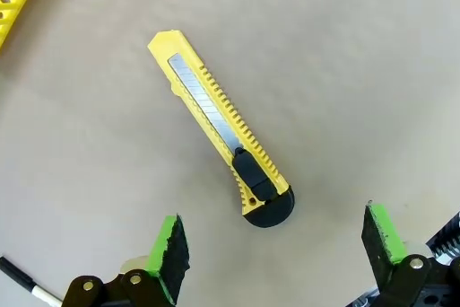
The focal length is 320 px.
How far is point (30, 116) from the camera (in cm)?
20.6
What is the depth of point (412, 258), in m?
0.10
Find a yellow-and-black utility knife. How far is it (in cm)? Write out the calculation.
Pixel: (266, 195)
Edge pixels: (170, 31), (279, 223)
Size in pixels = √((279 − 170)² + (223 − 31)²) = 221 px
Physical size ≈ 14.4 cm
Distance = focal length × physical size ÷ size in pixels = 320 × 14.4 ÷ 221 = 20.9 cm
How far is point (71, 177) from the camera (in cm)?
21.7
